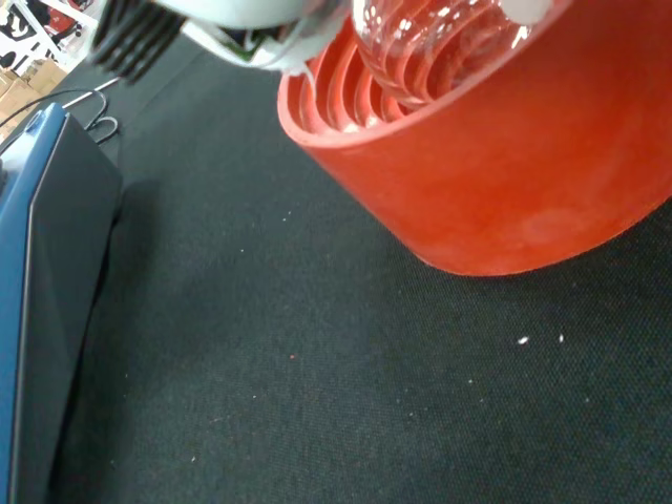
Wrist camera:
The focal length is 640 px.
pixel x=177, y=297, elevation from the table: 0 millimeters
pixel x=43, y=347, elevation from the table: 24 millimeters
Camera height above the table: 106 millimeters
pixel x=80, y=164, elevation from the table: 34 millimeters
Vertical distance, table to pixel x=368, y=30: 51 millimeters
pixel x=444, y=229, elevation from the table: 19 millimeters
